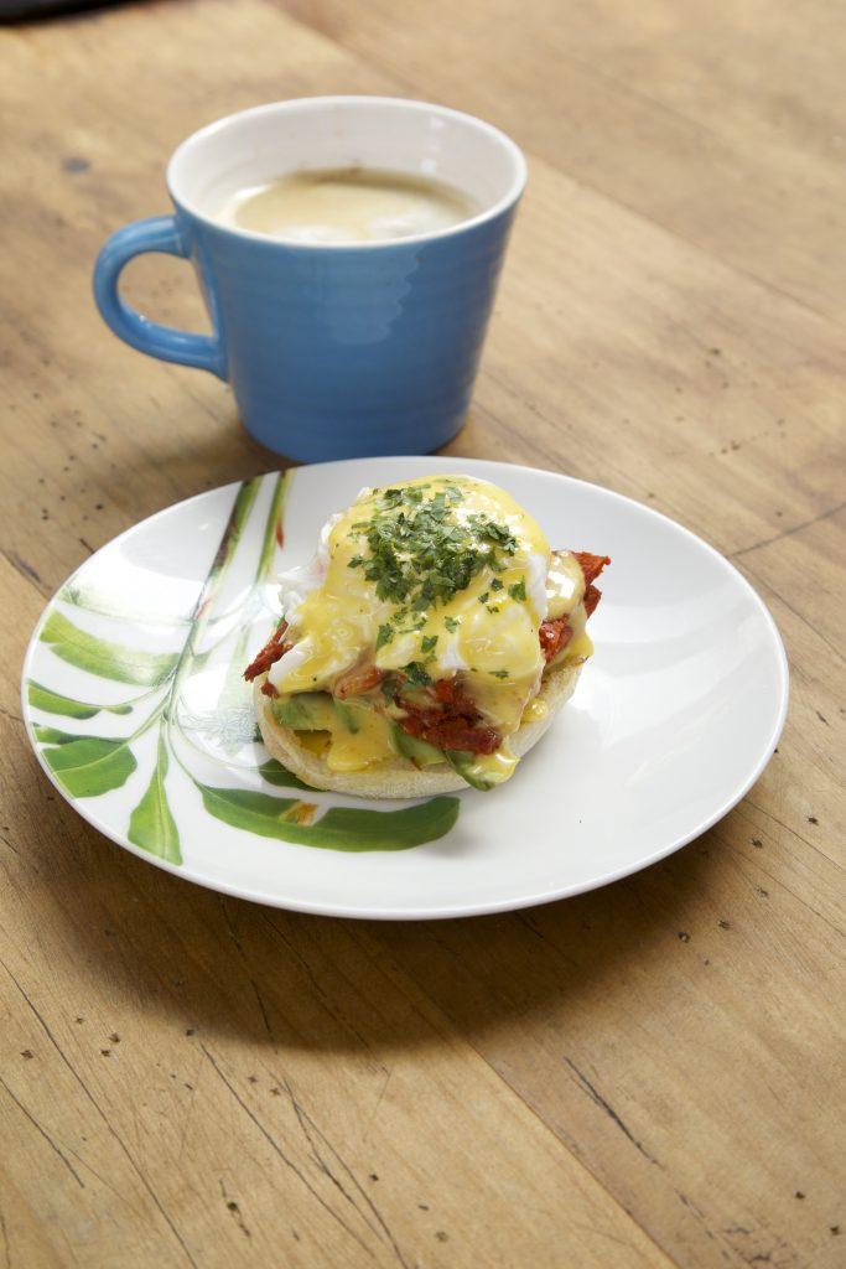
The physical width of the eggs benedict comes out to 9 cm.
The real width of the blue ceramic mug is roughly 13 cm.
At full length, the white ceramic plate measures close to 20 cm.
